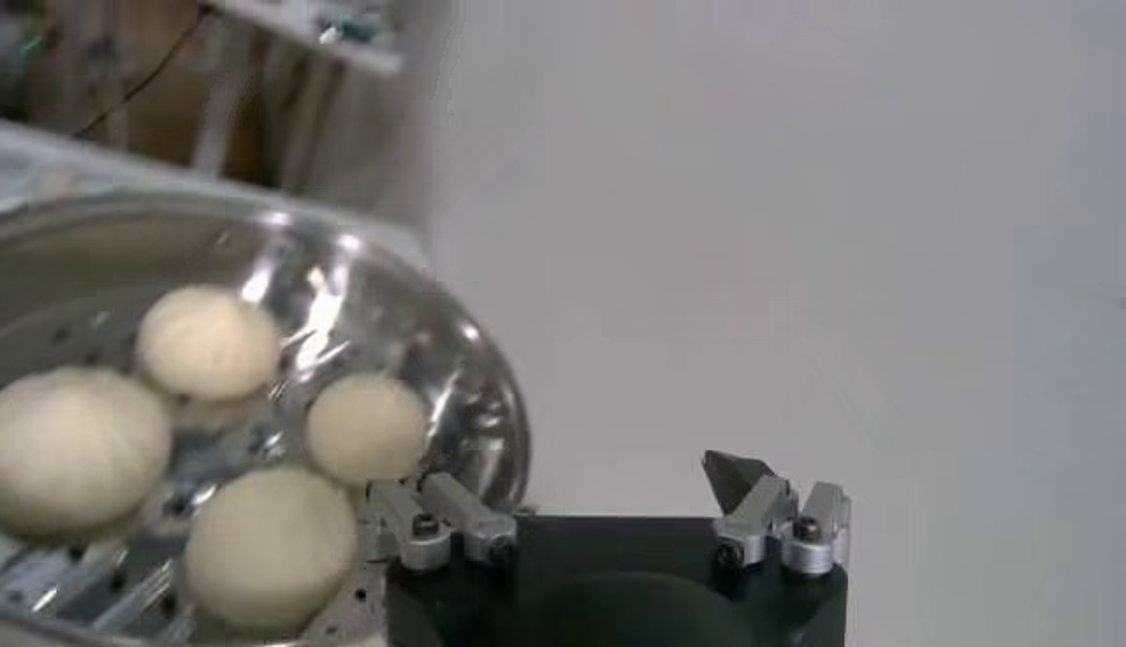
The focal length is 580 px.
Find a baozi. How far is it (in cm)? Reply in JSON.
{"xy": [208, 340], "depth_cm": 33.3}
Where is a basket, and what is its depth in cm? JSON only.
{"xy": [477, 396], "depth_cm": 39.3}
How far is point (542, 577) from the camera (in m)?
0.139
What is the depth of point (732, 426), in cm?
43.6
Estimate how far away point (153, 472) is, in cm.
27.8
